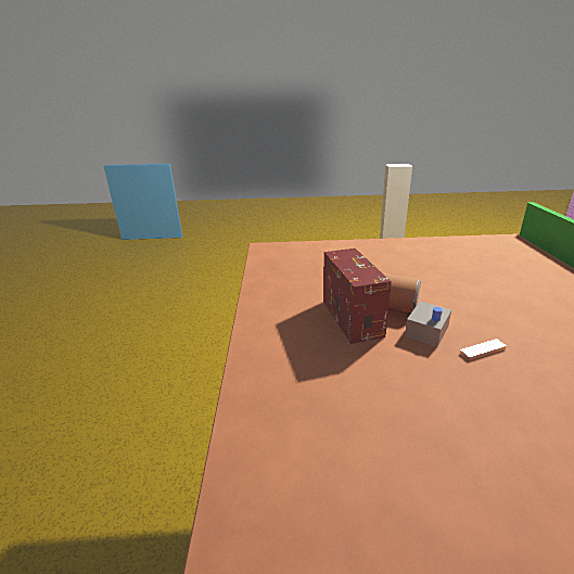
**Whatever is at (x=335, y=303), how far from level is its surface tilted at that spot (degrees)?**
90

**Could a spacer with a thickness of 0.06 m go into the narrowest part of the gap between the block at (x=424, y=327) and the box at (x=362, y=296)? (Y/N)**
N

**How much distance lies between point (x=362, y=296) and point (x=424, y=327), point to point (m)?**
0.14

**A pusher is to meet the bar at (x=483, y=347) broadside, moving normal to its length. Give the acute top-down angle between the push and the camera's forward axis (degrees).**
19

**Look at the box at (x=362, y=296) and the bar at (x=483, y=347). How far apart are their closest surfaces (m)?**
0.13

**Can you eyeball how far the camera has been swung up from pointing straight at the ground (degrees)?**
61

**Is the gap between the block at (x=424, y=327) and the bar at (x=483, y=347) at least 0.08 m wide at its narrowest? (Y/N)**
N

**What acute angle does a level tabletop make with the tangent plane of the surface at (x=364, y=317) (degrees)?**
90

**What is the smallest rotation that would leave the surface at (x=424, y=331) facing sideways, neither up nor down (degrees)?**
1

